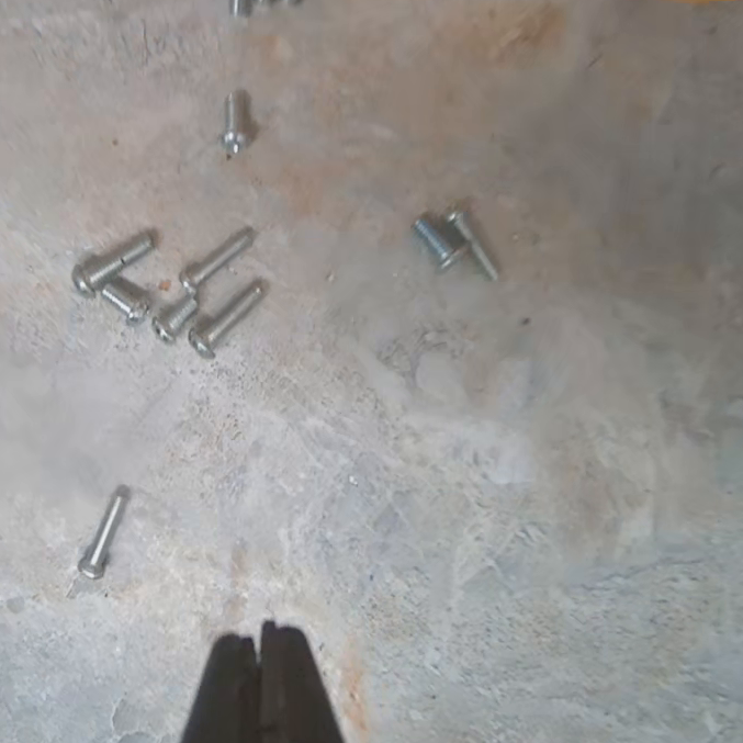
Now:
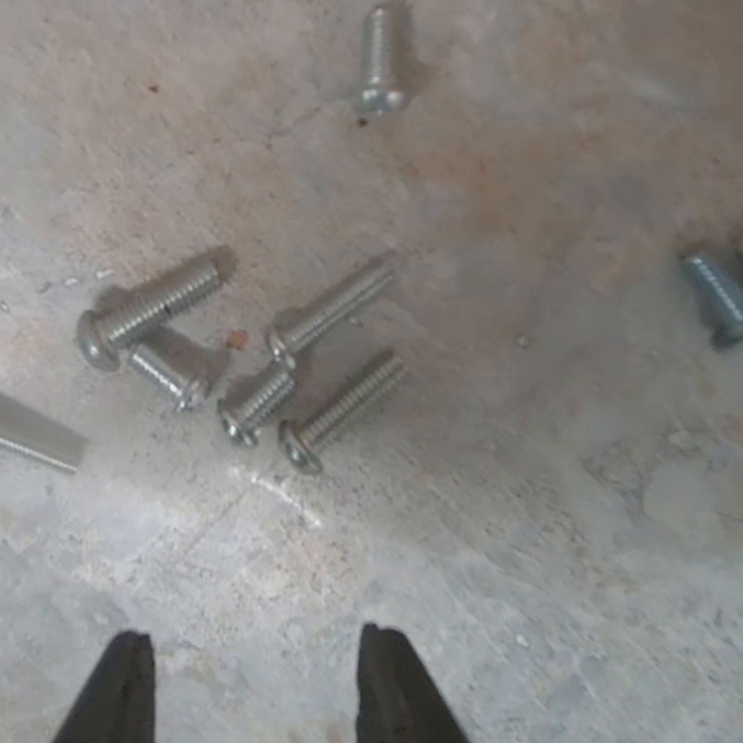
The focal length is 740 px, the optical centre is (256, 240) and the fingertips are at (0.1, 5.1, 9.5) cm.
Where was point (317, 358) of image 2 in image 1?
[210, 292]
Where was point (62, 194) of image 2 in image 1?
[64, 202]
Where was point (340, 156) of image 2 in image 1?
[218, 175]
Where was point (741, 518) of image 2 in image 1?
[477, 389]
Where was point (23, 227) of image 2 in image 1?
[42, 221]
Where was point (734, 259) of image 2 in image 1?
[440, 221]
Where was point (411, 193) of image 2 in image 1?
[258, 194]
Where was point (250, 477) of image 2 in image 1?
[175, 372]
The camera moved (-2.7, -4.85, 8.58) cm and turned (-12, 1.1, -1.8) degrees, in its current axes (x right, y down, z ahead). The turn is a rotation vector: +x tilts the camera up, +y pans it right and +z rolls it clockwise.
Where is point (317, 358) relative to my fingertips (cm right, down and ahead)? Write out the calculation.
Same point in image 1: (210, 292)
Lens distortion: small
With the camera's turn undone = (210, 292) rotated by (12, -1.1, 1.8) degrees = (196, 135)
Disparity in y = 135 - 358 = -223 px
Pixels from centre = 135 - 240 = -105 px
Depth = (focal length * move down - pixels from centre * move ahead) / disparity = (740 * (-4.85) - (-105) * 8.58) / (-223) = (-3589 - (-900.9)) / (-223) = -2688.1 / (-223) = 12.1 cm
Right of the camera = (x - centre x) * depth / focal length = (317 - 256) * 12.1 / 740 = 1.0 cm
Down from the camera = (y - centre y) * depth / focal length = (358 - 240) * 12.1 / 740 = 1.9 cm
Offset = (right, down, depth) - fingertips = (1.0, 1.9, 12.1) - (0.1, 5.1, 9.5) = (0.9, -3.2, 2.6) cm
Between the fingers? no
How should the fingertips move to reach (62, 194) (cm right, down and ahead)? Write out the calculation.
Same point in image 1: (64, 202)
Lens distortion: small
With the camera's turn undone = (64, 202) rotated by (12, -1.1, 1.8) degrees = (46, 35)
Disparity in y = 35 - 194 = -159 px
Pixels from centre = 35 - 240 = -205 px
Depth = (focal length * move down - pixels from centre * move ahead) / disparity = (740 * (-4.85) - (-205) * 8.58) / (-159) = (-3589 - (-1758.9)) / (-159) = -1830.1 / (-159) = 11.5 cm
Right of the camera = (x - centre x) * depth / focal length = (62 - 256) * 11.5 / 740 = -3.0 cm
Down from the camera = (y - centre y) * depth / focal length = (194 - 240) * 11.5 / 740 = -0.7 cm
Offset = (right, down, depth) - fingertips = (-3.0, -0.7, 11.5) - (0.1, 5.1, 9.5) = (-3.1, -5.8, 2.0) cm
Between the fingers? no
